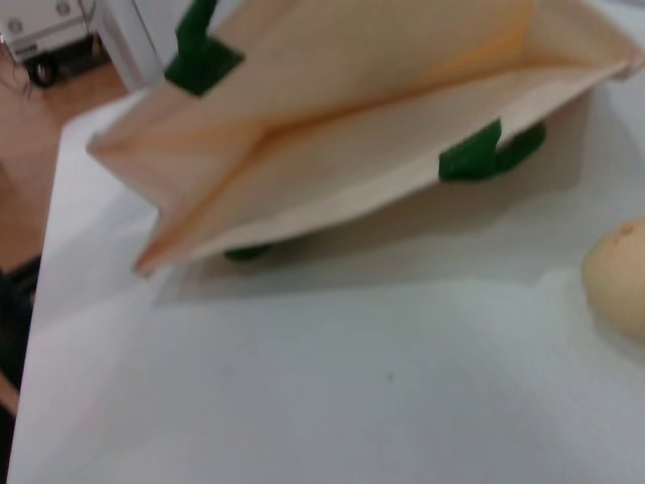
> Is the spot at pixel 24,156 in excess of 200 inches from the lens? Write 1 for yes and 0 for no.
0
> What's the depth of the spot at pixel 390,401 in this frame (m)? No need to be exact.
Roughly 0.29 metres.
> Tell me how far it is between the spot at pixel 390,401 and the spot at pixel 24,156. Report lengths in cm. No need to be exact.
Approximately 270 centimetres.
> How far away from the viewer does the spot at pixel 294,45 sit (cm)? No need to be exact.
I'd estimate 39 centimetres.
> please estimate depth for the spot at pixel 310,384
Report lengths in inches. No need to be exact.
The camera is 12 inches from the spot at pixel 310,384.
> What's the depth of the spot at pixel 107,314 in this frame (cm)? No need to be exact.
42 centimetres from the camera.
